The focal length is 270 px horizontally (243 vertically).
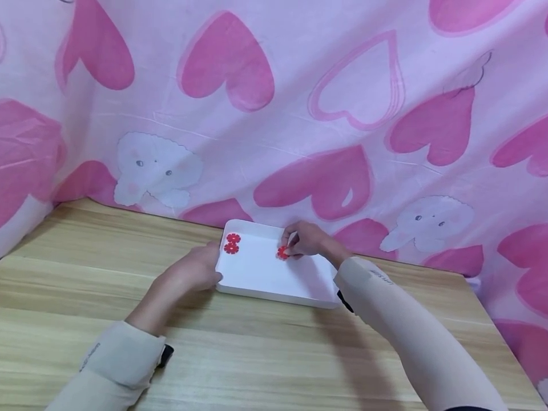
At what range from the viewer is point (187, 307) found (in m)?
0.465

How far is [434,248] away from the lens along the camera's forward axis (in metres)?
0.660

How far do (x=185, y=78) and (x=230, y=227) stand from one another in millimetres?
353

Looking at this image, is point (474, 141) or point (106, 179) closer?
point (474, 141)

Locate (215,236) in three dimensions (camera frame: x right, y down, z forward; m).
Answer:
(-0.133, 0.078, 0.603)

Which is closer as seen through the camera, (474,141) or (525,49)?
(525,49)

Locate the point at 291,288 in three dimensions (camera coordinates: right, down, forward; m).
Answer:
(0.035, 0.179, 0.518)

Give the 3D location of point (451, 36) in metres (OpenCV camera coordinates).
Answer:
(0.256, -0.270, 0.377)

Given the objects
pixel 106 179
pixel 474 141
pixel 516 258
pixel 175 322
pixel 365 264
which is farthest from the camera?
pixel 516 258

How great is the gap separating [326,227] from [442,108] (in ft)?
1.126

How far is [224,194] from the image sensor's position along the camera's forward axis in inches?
21.84

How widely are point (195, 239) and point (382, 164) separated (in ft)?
1.399

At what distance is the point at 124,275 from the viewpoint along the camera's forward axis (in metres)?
0.464

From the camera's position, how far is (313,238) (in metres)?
0.491

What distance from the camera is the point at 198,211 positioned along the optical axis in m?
0.590

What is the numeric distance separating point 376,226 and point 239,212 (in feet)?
1.073

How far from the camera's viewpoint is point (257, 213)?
1.941ft

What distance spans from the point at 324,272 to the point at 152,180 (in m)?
0.424

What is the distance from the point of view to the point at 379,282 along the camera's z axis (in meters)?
0.379

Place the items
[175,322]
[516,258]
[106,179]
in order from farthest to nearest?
1. [516,258]
2. [106,179]
3. [175,322]

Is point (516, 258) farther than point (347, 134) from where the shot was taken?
Yes

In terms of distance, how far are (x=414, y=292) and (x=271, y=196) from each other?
411 millimetres

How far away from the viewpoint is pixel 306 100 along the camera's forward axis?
452 millimetres
